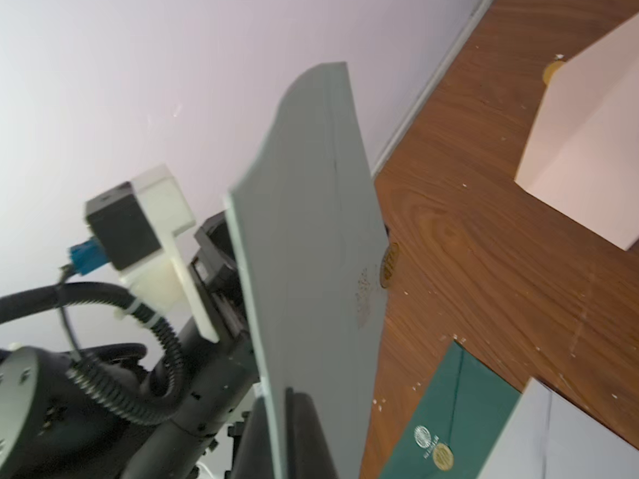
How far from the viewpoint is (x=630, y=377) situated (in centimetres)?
37.4

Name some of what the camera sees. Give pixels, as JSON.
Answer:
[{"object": "envelope", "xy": [308, 276]}, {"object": "gold seal", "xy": [390, 264]}]

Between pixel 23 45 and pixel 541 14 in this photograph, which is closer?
pixel 23 45

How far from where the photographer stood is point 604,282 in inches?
16.14

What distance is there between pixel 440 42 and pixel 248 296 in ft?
2.270

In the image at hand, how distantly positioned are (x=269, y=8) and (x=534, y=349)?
524mm

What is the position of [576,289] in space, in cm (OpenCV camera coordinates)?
(25.6, 4.5, 42.5)

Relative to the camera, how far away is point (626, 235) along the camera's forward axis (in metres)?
0.409

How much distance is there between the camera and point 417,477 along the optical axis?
47.4cm

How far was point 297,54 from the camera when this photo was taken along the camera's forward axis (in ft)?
1.850

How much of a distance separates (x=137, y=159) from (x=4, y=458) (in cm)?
46.8

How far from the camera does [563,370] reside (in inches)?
16.18

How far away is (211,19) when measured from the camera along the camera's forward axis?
0.492 metres

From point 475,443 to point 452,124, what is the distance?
422 millimetres

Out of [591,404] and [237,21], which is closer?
[591,404]

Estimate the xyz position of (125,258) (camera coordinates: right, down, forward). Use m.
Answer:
(-0.089, 0.008, 0.157)

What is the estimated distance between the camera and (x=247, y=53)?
533 mm

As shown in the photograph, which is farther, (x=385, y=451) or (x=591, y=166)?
(x=385, y=451)
